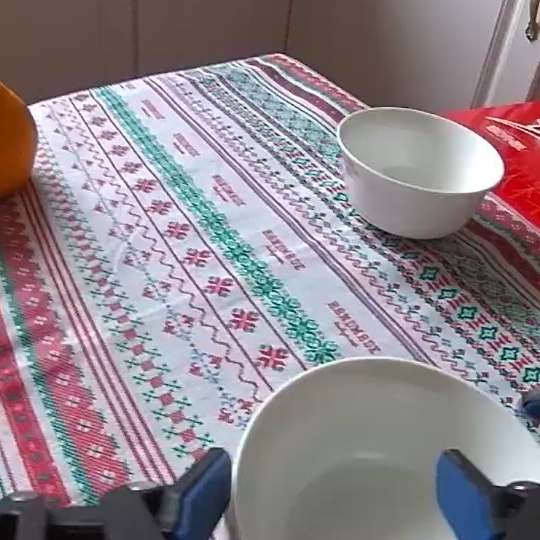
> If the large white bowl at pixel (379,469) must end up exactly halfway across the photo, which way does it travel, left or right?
Left.
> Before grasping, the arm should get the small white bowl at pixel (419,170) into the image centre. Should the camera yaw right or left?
Right.
